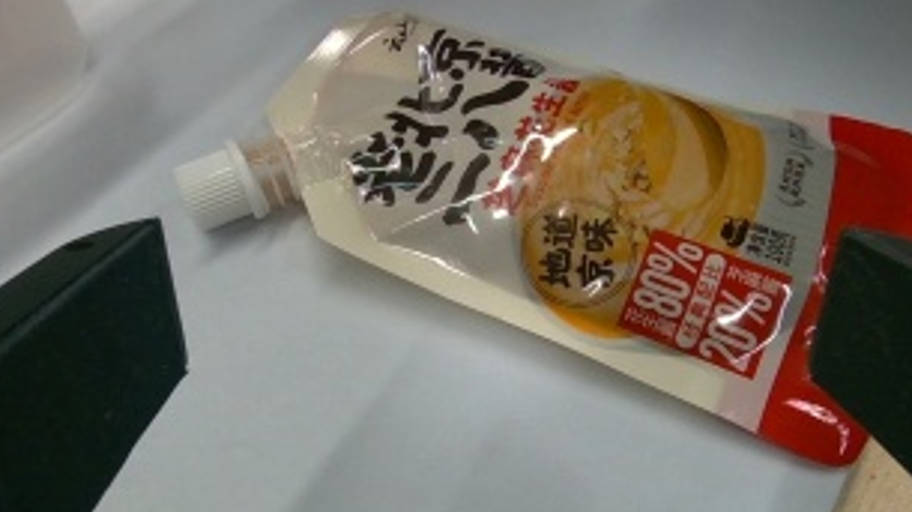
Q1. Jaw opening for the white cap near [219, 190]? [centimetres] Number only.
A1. 1.7

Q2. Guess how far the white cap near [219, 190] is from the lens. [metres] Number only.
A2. 0.155

